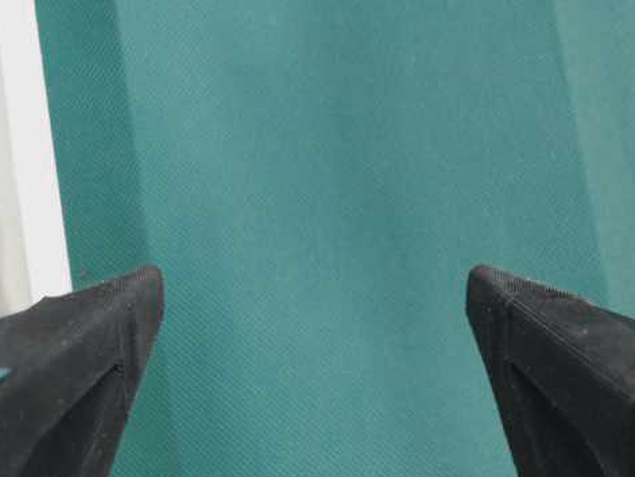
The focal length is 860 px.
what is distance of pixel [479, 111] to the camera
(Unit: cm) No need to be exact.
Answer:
Approx. 26 cm.
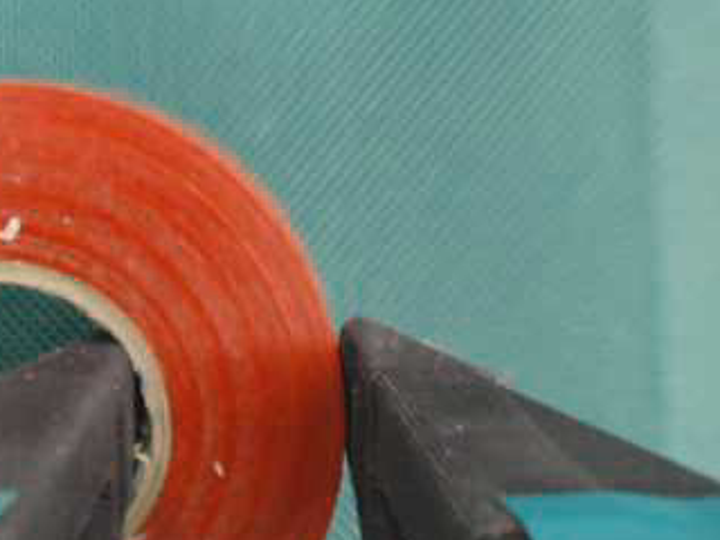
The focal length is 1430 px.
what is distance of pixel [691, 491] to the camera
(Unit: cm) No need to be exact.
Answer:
Approx. 11 cm.
